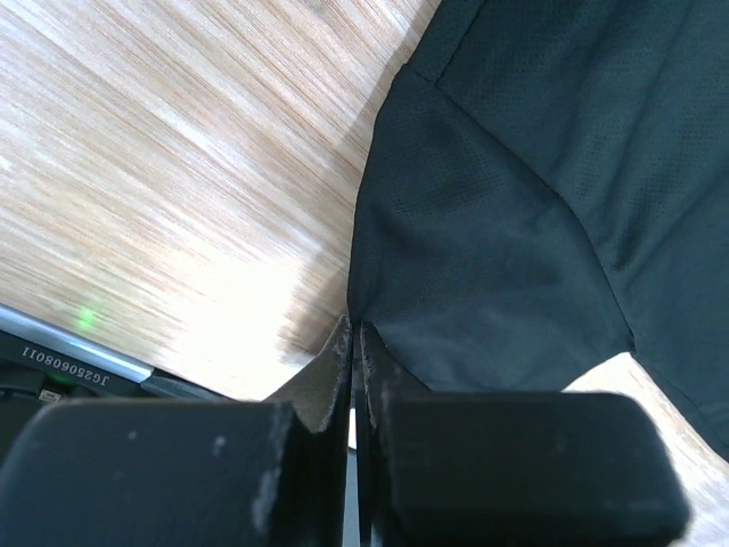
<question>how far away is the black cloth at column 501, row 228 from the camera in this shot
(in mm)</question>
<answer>I'd estimate 166 mm.</answer>
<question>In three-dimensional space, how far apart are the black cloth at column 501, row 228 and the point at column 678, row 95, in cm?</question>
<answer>Best guess: 6.8 cm.</answer>
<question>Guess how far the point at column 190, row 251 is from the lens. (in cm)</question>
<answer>The point at column 190, row 251 sits about 15.8 cm away.</answer>
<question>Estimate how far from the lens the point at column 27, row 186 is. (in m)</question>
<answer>It's roughly 0.135 m from the lens.</answer>
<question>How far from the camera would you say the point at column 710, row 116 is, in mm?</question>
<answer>That's 146 mm.</answer>
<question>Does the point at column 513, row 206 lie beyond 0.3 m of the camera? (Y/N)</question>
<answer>N</answer>
